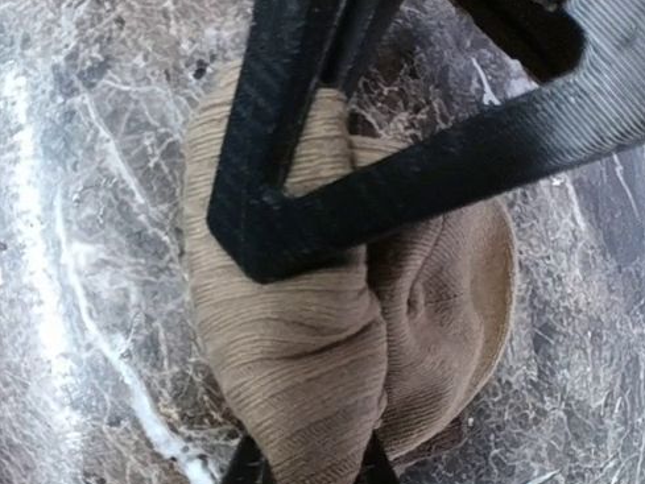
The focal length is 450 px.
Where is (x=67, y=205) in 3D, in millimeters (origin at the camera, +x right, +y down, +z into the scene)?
(-56, -8, 89)

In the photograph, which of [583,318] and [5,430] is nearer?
[5,430]

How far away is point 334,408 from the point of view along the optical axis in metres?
0.067

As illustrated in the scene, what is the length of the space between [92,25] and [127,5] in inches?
0.40

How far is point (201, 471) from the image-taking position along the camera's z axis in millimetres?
92

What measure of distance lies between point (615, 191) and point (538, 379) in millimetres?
73

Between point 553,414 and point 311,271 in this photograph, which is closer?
point 311,271

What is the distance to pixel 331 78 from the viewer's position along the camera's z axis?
70 millimetres

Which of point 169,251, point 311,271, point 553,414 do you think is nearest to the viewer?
point 311,271

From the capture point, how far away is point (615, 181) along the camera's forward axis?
0.140 m

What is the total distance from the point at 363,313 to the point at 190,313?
0.134 feet

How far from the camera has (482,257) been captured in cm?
10.4

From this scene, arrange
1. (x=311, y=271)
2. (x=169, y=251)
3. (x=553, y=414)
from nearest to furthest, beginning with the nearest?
1. (x=311, y=271)
2. (x=169, y=251)
3. (x=553, y=414)

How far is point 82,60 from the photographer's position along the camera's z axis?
9.2 centimetres

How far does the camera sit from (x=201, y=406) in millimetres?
94

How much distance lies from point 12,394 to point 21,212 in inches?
1.63

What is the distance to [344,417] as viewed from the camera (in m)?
0.067

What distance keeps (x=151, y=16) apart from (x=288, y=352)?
87 mm

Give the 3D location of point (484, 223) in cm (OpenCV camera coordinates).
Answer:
(3.8, -0.4, 10.2)

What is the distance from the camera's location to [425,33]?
0.120 meters

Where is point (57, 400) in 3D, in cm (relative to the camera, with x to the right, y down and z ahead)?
(-5.9, 3.5, 8.4)

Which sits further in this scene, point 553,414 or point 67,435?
point 553,414

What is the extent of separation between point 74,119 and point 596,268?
0.159 meters
